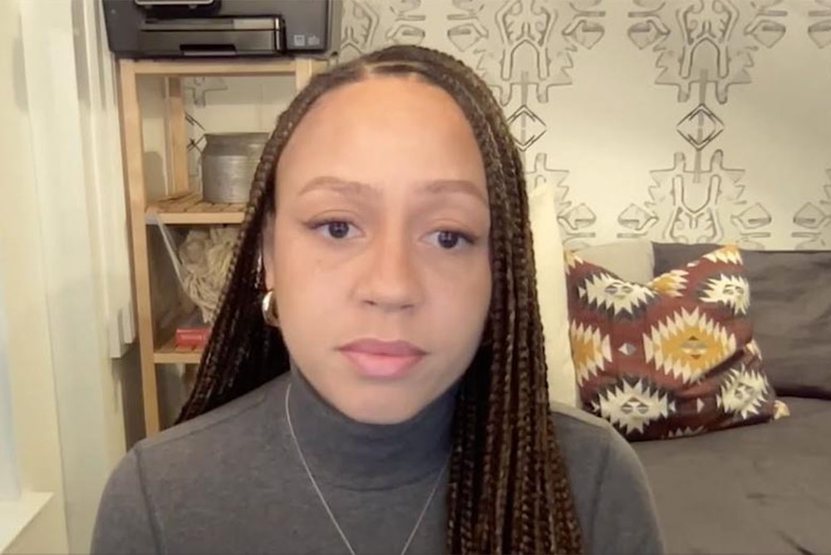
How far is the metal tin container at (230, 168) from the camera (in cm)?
201.4
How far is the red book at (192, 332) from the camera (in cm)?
203.9
